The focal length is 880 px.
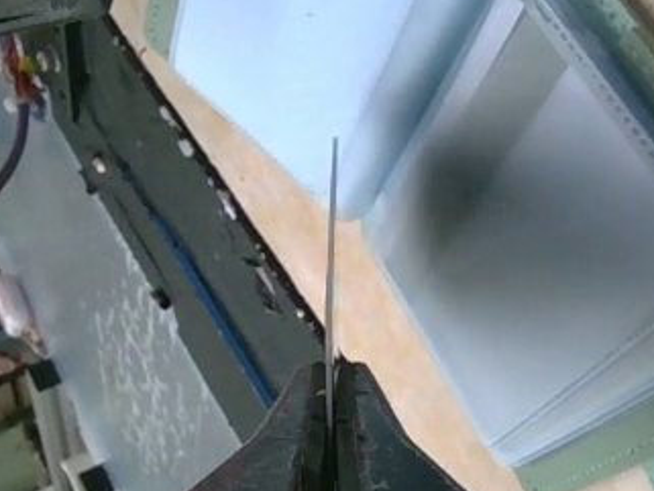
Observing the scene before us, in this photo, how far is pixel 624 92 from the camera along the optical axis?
0.135 meters

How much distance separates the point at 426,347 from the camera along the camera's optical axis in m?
0.212

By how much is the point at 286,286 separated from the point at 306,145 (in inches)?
3.96

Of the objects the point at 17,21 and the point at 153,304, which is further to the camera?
the point at 153,304

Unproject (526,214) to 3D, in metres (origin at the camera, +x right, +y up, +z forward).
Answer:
(0.036, 0.006, 0.160)

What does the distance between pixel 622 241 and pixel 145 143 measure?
10.44 inches

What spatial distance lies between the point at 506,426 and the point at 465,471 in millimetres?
50

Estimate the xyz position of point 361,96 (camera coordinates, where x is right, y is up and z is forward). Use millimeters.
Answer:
(7, 31, 184)

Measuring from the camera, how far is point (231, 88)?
0.214m

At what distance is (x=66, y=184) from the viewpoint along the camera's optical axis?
514 millimetres

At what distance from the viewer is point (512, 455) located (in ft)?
0.632

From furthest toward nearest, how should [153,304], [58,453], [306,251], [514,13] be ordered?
[58,453] > [153,304] > [306,251] > [514,13]

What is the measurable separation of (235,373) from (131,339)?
0.162 meters

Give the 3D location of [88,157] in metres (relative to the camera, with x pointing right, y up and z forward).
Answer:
(-0.118, 0.043, 0.441)

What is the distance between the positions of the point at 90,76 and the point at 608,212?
315 mm

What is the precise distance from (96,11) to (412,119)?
0.069 m

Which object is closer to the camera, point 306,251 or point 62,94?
point 306,251

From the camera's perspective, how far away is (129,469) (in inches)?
26.50

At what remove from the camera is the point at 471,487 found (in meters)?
0.235

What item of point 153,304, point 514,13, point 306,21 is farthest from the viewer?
point 153,304

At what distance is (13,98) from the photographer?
0.535 m

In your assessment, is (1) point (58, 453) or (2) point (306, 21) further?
(1) point (58, 453)

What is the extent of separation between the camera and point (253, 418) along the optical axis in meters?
0.354
